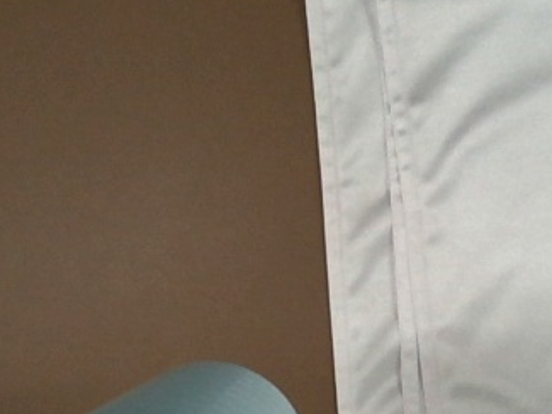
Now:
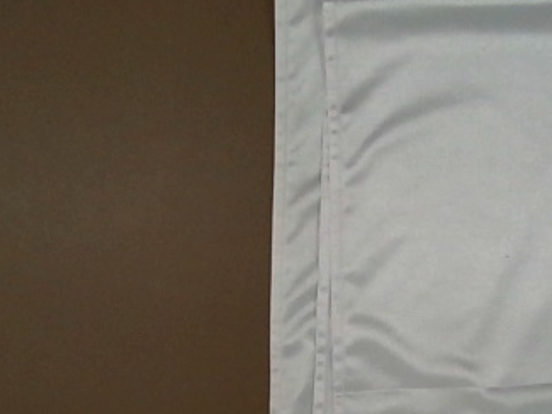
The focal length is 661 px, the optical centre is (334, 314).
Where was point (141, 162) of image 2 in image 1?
[137, 203]
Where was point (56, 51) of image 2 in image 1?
[7, 65]
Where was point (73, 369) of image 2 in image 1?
out of view
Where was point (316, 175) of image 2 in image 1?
[383, 195]
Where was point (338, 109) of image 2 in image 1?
[405, 100]
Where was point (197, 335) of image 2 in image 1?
out of view
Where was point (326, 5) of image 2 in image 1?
out of view
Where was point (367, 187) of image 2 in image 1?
[456, 204]
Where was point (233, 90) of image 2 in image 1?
[254, 91]
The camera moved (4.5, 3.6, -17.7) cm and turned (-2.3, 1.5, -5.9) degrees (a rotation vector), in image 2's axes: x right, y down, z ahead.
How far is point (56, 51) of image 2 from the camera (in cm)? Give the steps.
Match in image 1: (7, 65)
Lens distortion: small
Without the rotation = (7, 65) rotated by (2.3, -1.5, 5.9) degrees = (9, -4)
Parallax in y = -4 - 51 = -55 px
Pixels from centre = -4 - 314 = -318 px
Depth = (focal length · move down - pixels from centre · move ahead) / parallax = (661 · 3.6 - (-318) · (-17.7)) / (-55) = (2379.6 - 5628.6) / (-55) = -3249 / (-55) = 59.1 cm
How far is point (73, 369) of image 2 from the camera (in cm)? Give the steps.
Match in image 1: out of view, so can't triangulate
Depth by eye ≈ 62.4 cm
